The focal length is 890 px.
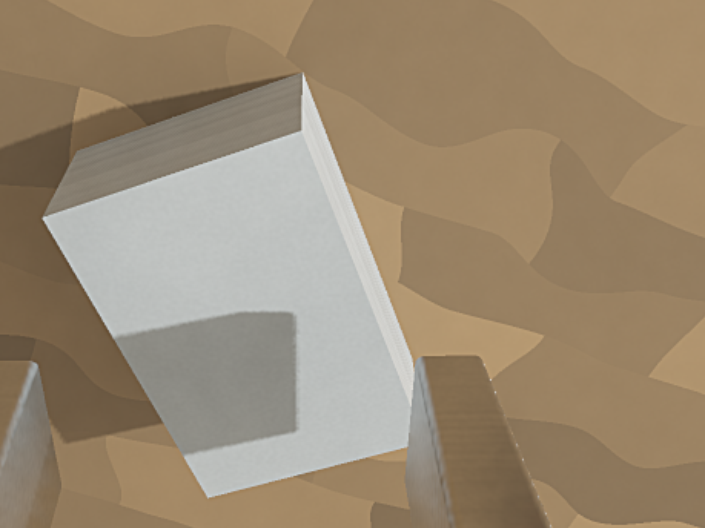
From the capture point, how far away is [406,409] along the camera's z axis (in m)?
0.135

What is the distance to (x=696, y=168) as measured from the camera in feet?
0.455

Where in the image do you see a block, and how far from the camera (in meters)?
[240,287], 0.122 meters

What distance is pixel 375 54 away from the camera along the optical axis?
0.127 m

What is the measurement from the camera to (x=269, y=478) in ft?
0.466

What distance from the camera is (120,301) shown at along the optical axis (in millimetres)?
123

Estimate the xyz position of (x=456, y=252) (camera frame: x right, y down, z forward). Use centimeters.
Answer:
(1.7, -0.2, 14.5)

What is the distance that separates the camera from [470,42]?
0.126 m

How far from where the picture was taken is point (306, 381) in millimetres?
132

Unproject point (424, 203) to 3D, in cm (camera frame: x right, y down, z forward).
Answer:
(1.1, -0.9, 14.0)

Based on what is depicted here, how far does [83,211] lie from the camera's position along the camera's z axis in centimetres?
11.5
